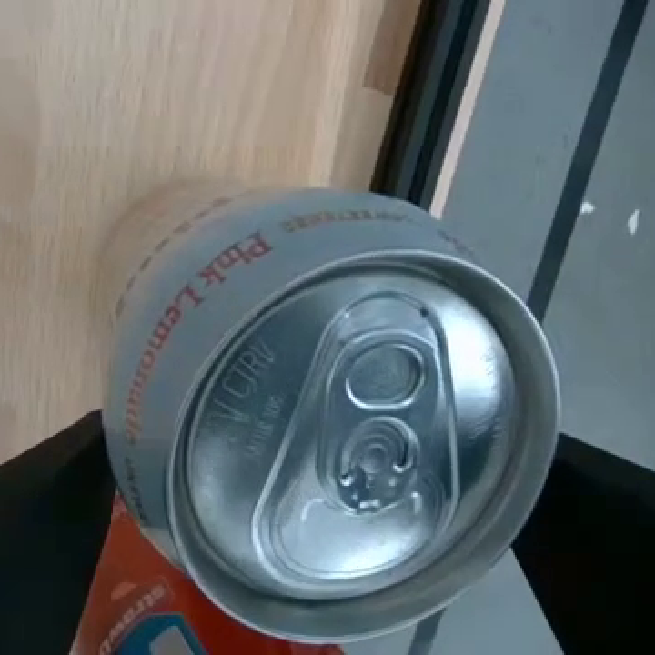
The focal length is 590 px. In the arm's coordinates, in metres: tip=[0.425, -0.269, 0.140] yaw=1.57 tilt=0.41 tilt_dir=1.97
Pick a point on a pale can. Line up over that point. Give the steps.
Pale can: pixel (312, 419)
Where the gripper would land: (311, 432)
Offset right in the picture ≈ -0.015 m
Offset up in the picture ≈ 0.014 m
Picture right, in the arm's axes = (cos(yaw), sin(yaw)) = (cos(1.57), sin(1.57)) = (0.001, 1.000)
Picture up, in the arm's axes = (-sin(yaw), cos(yaw)) = (-1.000, 0.001)
Move = offset right × picture right + offset up × picture up = -0.015 × (0.001, 1.000) + 0.014 × (-1.000, 0.001) = (-0.014, -0.015) m
Goal = tip + move = (0.425, -0.269) + (-0.014, -0.015) = (0.411, -0.284) m
Length of the move = √((-0.014)² + (-0.015)²) = 0.021 m
Already lined up (within 0.02 m)? 0.021 ≥ 0.02, so no
